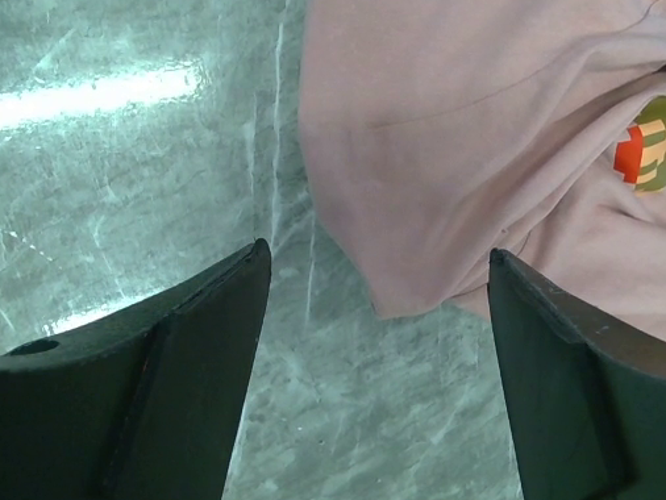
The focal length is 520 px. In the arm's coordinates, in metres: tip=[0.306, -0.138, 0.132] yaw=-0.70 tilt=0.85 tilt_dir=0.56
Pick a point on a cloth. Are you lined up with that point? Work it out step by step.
Cloth: pixel (486, 58)
Spot straight below the gripper: (310, 212)
Error right in the image ≈ 0.086 m
Error up in the image ≈ 0.079 m
Image right, in the arm's axes = (cos(yaw), sin(yaw)) = (cos(-0.70), sin(-0.70)) = (0.765, -0.644)
Image up, in the arm's axes = (-sin(yaw), cos(yaw)) = (0.644, 0.765)
Move = error right × image right + error up × image up = 0.086 × (0.765, -0.644) + 0.079 × (0.644, 0.765) = (0.117, 0.005) m
Goal = tip + move = (0.306, -0.138) + (0.117, 0.005) = (0.423, -0.133) m
Distance to move = √(0.117² + 0.005²) = 0.117 m
Lined up (within 0.02 m)? 0.117 ≥ 0.02, so no
